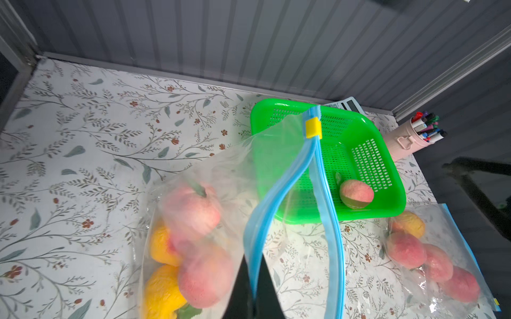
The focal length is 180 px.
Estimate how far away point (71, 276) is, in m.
0.267
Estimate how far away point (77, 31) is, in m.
0.381
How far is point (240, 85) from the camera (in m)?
0.540
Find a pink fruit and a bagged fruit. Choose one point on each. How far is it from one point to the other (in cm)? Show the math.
Pink fruit: pixel (405, 248), depth ≈ 41.6 cm
Bagged fruit: pixel (426, 247), depth ≈ 43.9 cm
Difference across the image ≈ 7.2 cm
Depth difference = 43.9 - 41.6 = 2.3 cm
Total distance = sqrt(difference across the image^2 + depth difference^2) = sqrt(7.2^2 + 2.3^2) = 7.6 cm
